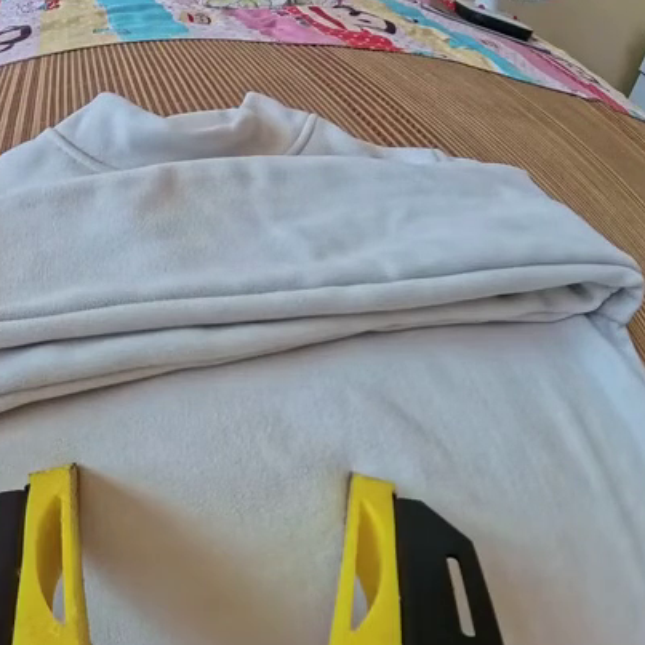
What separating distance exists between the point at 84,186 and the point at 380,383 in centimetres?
23.9

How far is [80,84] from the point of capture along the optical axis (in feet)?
1.720

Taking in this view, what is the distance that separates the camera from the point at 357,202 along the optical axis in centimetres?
33.2

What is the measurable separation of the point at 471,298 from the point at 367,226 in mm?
81

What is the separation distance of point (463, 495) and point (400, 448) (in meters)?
0.040

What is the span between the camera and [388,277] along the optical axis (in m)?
0.274

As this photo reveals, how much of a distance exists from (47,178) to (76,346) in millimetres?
199

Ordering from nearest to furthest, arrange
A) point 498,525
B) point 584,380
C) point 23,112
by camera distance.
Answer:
point 498,525
point 584,380
point 23,112

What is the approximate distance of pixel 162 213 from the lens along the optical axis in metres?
0.285

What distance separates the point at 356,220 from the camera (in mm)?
313

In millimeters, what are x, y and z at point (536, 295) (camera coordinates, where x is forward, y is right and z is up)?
(320, 153, 27)

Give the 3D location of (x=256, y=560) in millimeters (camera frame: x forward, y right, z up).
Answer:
(169, -25, -98)

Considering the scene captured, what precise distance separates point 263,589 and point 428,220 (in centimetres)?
26.4

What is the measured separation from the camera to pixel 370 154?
0.437 metres

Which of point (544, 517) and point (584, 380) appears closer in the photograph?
point (544, 517)

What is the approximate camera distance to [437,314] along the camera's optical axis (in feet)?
0.928

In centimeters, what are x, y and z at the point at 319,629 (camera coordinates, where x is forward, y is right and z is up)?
(15.2, 0.4, -11.9)

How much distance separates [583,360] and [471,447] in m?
0.141

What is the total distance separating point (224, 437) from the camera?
20.5cm

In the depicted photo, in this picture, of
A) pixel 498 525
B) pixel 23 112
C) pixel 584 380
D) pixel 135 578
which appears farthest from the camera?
pixel 23 112

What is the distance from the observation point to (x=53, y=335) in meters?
0.200

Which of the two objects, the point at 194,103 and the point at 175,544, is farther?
the point at 194,103
